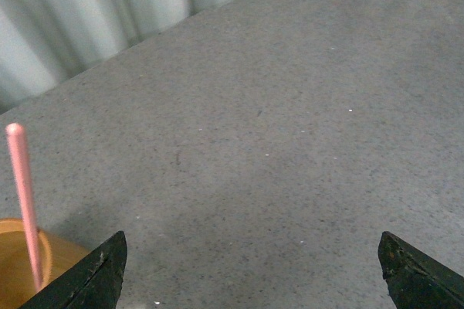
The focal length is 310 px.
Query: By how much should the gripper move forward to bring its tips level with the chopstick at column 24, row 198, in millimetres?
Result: 72 millimetres.
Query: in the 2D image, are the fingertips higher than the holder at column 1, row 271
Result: Yes.
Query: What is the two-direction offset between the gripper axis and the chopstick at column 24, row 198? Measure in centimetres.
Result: Left by 12.5 centimetres and down by 3.5 centimetres.
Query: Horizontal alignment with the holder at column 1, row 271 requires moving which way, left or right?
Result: Left.
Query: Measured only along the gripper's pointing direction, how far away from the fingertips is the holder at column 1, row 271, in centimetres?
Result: 9.7 centimetres.
